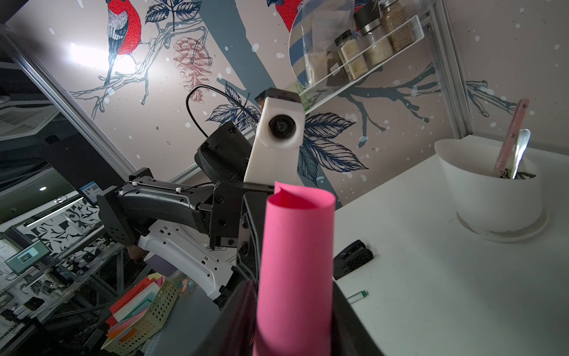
Query: Forward distance along the approach axis, fingertips to the white bowl located at (498, 204)? In m, please. A rough figure will do.
Result: That'd be 0.20 m.
Query: Operator here: in the gripper camera, should I jog up or down to aim at the pink paper located at (295, 283)?
Result: Looks like up.
Query: Horizontal alignment with the white bowl located at (498, 204) requires moving which way, left or right?
Result: Pretty sure it's right.
Query: Work out how far the pink paper located at (295, 283) is from the camera's viewpoint. In m, please. A rough figure will do.
Result: Around 0.07 m.
